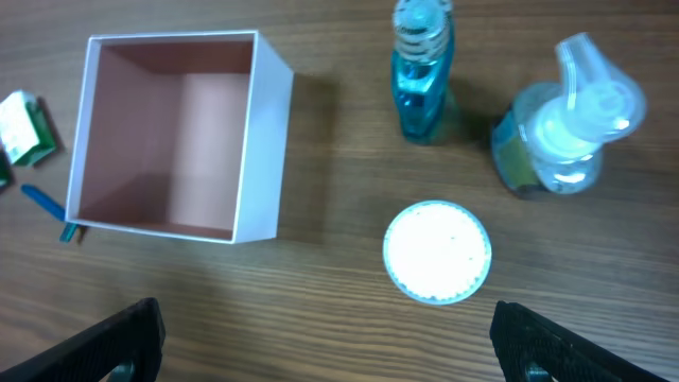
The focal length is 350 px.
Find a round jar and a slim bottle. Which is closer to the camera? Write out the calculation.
Round jar: at (436, 253), depth ≈ 27.2 cm
Slim bottle: at (422, 73), depth ≈ 22.1 cm
Comparison: 22.1 < 27.2
Closer: slim bottle
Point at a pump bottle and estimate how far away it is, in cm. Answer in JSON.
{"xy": [568, 122], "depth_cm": 19.0}
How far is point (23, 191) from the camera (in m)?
0.46
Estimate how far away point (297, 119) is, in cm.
38.9
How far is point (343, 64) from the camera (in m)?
0.38
